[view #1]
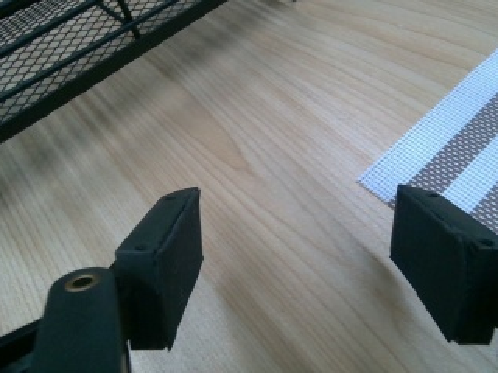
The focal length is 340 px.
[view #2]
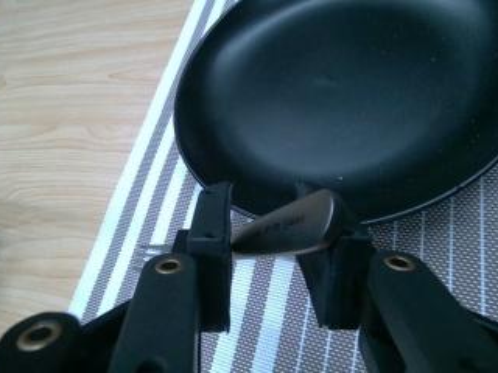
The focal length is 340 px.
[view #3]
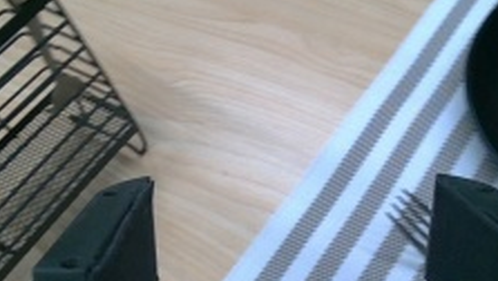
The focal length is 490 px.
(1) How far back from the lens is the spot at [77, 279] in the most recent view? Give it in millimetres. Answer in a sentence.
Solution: It's roughly 64 mm from the lens.
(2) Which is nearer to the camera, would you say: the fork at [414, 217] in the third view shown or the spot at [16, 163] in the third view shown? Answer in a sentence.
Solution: That would be the fork at [414, 217] in the third view shown.
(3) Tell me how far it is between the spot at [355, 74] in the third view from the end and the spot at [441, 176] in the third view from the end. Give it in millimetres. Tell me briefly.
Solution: Straight line: 62 mm.
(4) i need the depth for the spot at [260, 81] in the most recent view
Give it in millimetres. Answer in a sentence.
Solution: It's 339 mm away.
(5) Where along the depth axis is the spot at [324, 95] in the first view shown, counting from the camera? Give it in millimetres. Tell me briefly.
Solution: Roughly 151 mm.
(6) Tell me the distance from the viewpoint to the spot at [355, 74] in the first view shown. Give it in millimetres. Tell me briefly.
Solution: About 154 mm from the camera.
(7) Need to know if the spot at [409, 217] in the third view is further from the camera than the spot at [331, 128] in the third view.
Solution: no
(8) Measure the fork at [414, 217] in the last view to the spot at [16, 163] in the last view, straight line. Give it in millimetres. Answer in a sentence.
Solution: The distance is about 266 mm.
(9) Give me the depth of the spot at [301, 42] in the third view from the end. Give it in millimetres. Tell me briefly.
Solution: Looks like 172 mm.
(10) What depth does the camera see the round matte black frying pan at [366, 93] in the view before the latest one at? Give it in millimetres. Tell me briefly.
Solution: Roughly 213 mm.
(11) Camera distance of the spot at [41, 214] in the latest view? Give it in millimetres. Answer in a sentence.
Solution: The camera is 272 mm from the spot at [41, 214] in the latest view.
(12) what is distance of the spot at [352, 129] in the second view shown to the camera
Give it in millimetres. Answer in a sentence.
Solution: It's 206 mm away.
